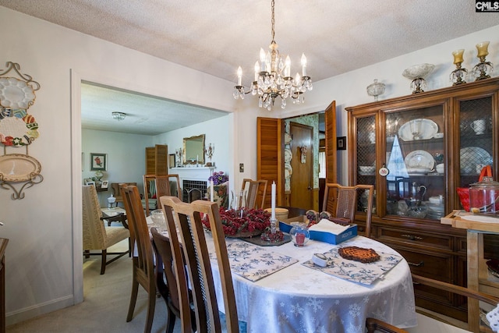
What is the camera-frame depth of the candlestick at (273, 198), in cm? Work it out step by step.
Edges: (273, 181), (273, 220)
Real size across the line of sight ≈ 24.5 cm
Size in pixels = 220 - 181 = 39 px
Focal length ≈ 230 px
Depth = focal length * real size / size in pixels = 230 * 24.5 / 39 = 144.5 cm
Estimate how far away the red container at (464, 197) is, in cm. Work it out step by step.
Edges: (465, 187), (466, 211)
Real size across the line of sight ≈ 17.9 cm
Size in pixels = sqrt((466 - 465)^2 + (211 - 187)^2) = 24 px
Depth = focal length * real size / size in pixels = 230 * 17.9 / 24 = 171.5 cm
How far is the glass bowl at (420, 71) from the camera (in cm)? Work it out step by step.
Edges: (402, 72), (434, 68)
Real size across the line of sight ≈ 33.0 cm
Size in pixels = sqrt((434 - 402)^2 + (72 - 68)^2) = 32 px
Depth = focal length * real size / size in pixels = 230 * 33.0 / 32 = 237.2 cm
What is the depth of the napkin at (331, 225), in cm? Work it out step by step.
Edges: (308, 229), (350, 225)
Real size across the line of sight ≈ 27.7 cm
Size in pixels = sqrt((350 - 308)^2 + (229 - 225)^2) = 42 px
Depth = focal length * real size / size in pixels = 230 * 27.7 / 42 = 151.7 cm
